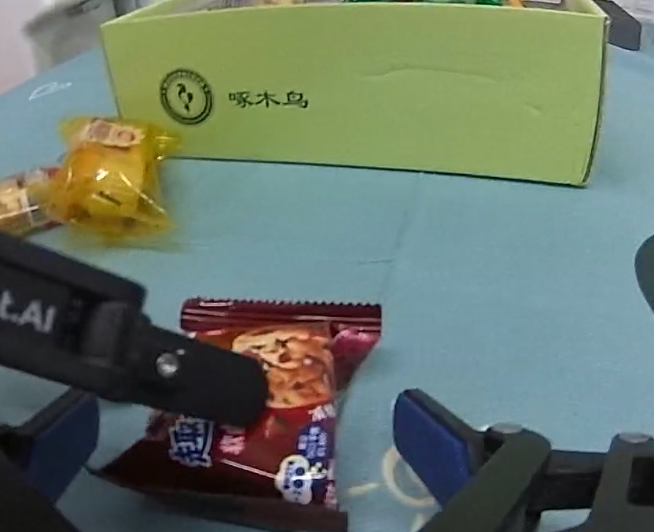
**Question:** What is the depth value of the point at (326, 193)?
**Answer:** The point at (326, 193) sits about 299 mm away.

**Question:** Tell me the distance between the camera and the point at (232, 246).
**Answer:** The camera is 265 mm from the point at (232, 246).

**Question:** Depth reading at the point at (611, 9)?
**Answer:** It's about 563 mm away.

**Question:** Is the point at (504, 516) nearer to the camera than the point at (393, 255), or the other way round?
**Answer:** The point at (504, 516), it seems.

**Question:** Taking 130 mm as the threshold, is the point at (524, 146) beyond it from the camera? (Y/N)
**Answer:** Y

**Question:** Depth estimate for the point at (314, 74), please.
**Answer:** Depth: 294 mm.

